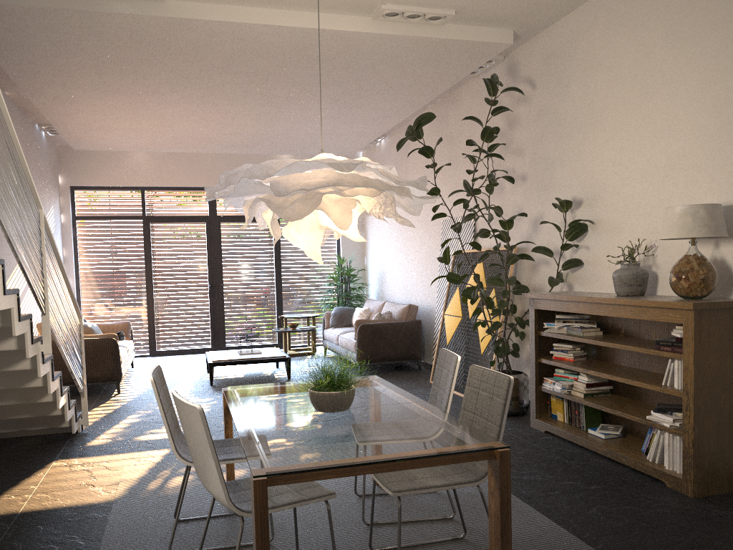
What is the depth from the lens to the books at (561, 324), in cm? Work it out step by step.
Opposite edges: (543, 326), (578, 322)
Actual size parallel to the image plane ≈ 29.3 cm
Apparent size = √((578 − 543)² + (326 − 322)²) = 35 px
Focal length ≈ 630 px
Distance from the camera = focal length × actual size / apparent size = 630 × 29.3 / 35 = 527.4 cm
